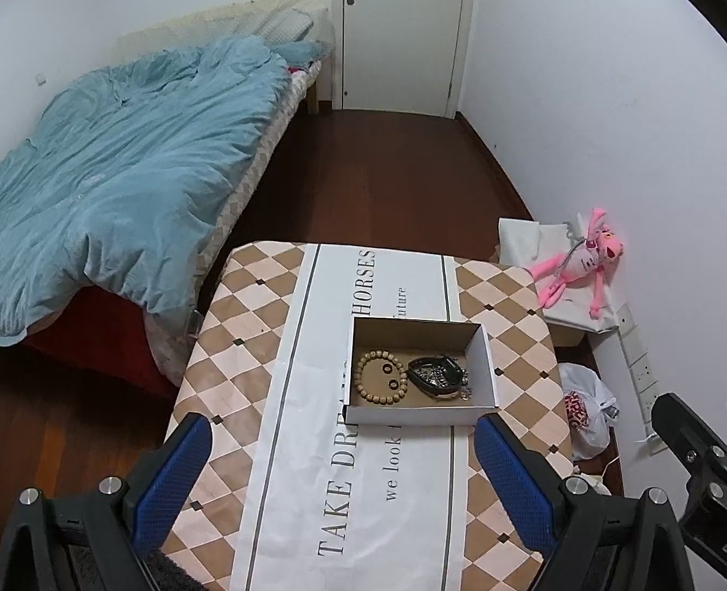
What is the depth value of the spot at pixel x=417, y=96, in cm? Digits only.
215.7

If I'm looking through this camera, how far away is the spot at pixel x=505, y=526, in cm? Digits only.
31.6

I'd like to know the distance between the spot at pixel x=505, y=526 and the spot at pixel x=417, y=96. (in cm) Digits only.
257.4

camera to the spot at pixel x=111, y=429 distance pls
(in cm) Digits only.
71.8

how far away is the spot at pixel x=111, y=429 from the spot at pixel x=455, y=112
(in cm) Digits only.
278.8

